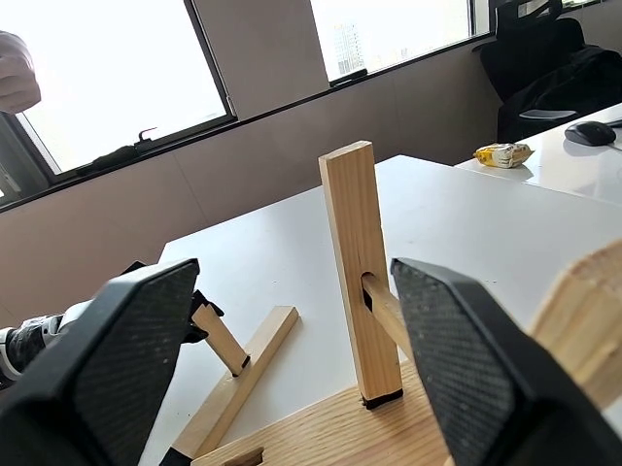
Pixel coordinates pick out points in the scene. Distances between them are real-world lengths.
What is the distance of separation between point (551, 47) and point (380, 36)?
78.0 centimetres

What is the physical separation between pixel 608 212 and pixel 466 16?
5.615 ft

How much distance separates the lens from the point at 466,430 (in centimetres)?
6.4

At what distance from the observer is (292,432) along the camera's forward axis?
0.266 m

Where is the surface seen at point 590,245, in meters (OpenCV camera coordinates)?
(0.374, -0.006, 0.380)

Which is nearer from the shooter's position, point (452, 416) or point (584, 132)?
point (452, 416)

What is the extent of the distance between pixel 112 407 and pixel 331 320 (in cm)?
35.9

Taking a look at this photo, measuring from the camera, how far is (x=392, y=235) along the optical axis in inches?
21.36

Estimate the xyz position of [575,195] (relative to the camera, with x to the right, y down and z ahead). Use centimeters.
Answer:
(44.5, -8.8, 47.7)

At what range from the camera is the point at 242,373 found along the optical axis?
345 millimetres

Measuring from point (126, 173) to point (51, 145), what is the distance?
0.403m

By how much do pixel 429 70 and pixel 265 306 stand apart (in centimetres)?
153.4

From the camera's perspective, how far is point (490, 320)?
0.200ft

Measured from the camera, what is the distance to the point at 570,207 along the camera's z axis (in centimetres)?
45.4

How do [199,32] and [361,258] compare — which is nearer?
[361,258]

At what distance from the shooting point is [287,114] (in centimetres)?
141.6

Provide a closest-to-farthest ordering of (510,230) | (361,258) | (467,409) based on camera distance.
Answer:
(467,409) < (361,258) < (510,230)

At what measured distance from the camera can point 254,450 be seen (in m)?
0.262

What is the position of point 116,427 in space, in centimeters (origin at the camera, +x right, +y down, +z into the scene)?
(-4.0, 3.8, 6.3)

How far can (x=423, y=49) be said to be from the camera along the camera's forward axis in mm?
1577

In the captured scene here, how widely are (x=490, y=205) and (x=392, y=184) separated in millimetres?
251

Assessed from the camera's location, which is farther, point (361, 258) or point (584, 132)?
point (584, 132)

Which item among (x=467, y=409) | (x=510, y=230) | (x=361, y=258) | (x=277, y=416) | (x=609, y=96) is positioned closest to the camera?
(x=467, y=409)
